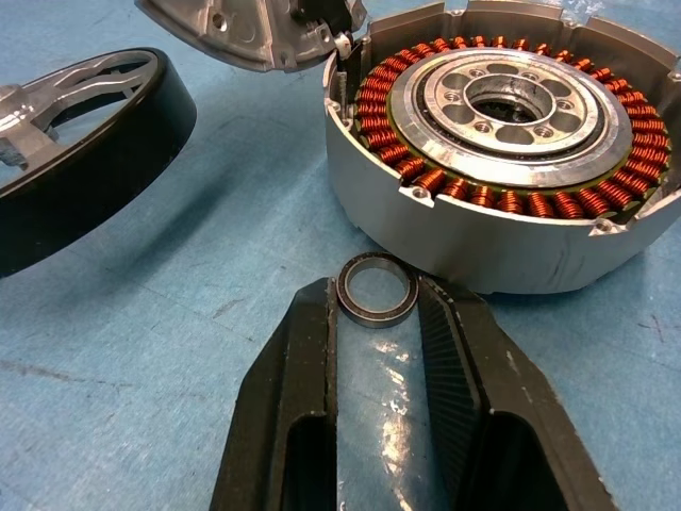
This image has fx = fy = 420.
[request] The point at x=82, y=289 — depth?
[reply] 10.7cm
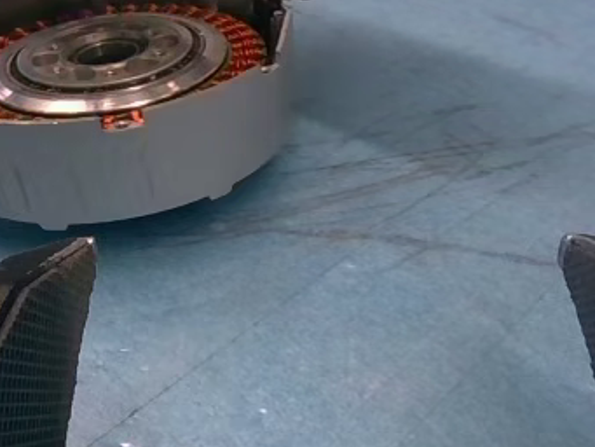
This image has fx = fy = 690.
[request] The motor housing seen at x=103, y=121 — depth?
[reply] 13.2cm
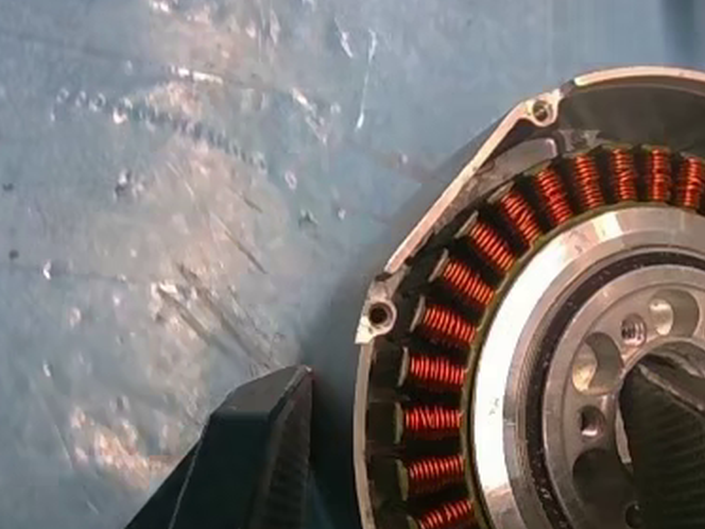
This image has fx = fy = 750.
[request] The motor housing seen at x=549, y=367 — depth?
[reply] 10.0cm
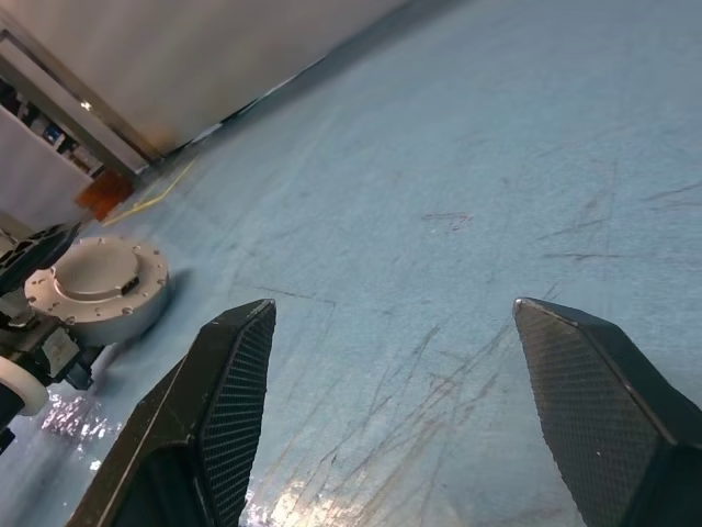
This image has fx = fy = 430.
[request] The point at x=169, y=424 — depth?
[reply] 6.3cm
